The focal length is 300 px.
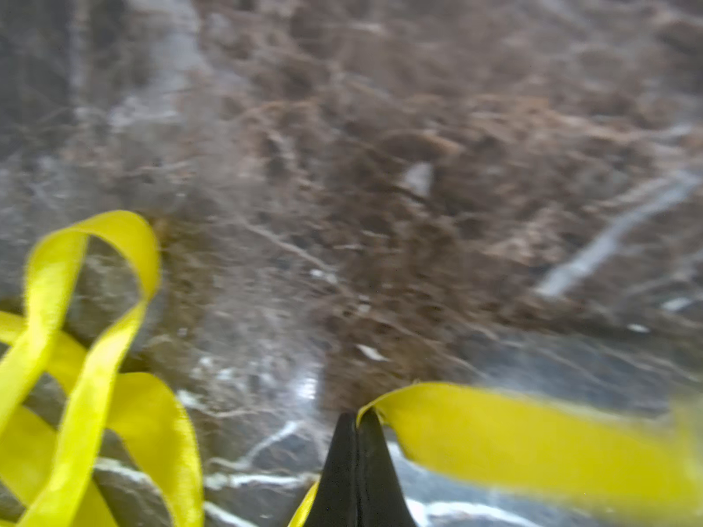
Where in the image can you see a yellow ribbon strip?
[532, 448]

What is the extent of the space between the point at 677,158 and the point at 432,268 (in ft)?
0.202

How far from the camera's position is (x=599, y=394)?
82mm

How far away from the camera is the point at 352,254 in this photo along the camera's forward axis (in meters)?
0.086

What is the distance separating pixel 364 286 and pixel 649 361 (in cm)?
8.0

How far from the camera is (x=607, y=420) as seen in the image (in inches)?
3.29

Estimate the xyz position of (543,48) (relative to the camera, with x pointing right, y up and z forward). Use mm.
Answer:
(45, 48, 69)

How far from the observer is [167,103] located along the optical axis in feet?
0.284

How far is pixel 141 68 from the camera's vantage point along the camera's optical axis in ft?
0.281

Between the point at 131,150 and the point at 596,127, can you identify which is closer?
the point at 596,127

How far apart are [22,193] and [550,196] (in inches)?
6.46

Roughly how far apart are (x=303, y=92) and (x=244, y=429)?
0.343ft

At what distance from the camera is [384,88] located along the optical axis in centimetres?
7.6

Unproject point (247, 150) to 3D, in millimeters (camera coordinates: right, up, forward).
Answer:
(-30, 30, 85)

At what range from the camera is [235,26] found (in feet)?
0.260

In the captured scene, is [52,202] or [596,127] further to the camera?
[52,202]

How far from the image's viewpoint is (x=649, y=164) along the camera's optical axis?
0.229 feet
